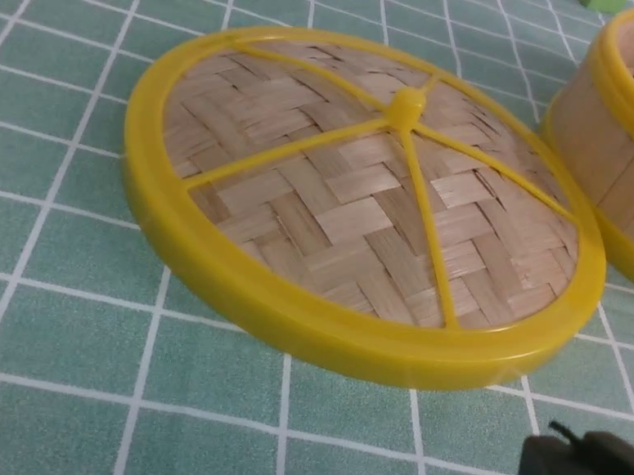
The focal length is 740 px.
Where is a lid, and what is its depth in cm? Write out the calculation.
Position in the image: (384, 211)
Endpoints: (130, 103), (590, 314)
Size in pixels = sqrt((590 - 130)^2 + (314 - 103)^2) = 506 px
Actual size: about 20.1 cm
Depth = focal length * actual size / size in pixels = 740 * 20.1 / 506 = 29.4 cm
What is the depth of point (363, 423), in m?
0.24
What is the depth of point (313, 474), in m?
0.23
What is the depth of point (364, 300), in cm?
25.7
